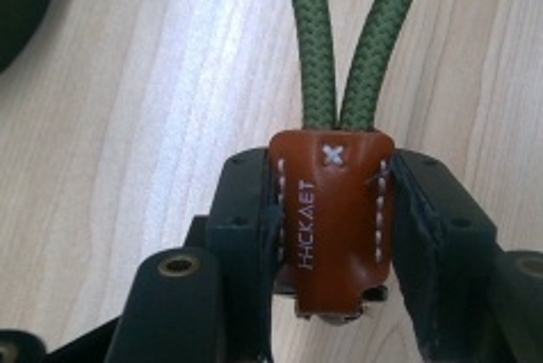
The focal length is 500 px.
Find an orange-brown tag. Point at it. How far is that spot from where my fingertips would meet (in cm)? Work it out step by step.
Where the fingertips would meet: at (320, 177), depth ≈ 10.8 cm
Orange-brown tag: at (329, 165), depth ≈ 9.4 cm
Ahead = object depth - fingertip depth = 9.4 - 10.8 = -1.4 cm
Right of the fingertips ≈ 0.1 cm
Down from the fingertips ≈ -0.2 cm
Total distance = √(ahead² + right² + down²) = √((-1.4)² + 0.1² + (-0.2)²) = 1.4 cm
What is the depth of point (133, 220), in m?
0.196
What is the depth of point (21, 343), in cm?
6.3
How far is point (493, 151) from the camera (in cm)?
20.0
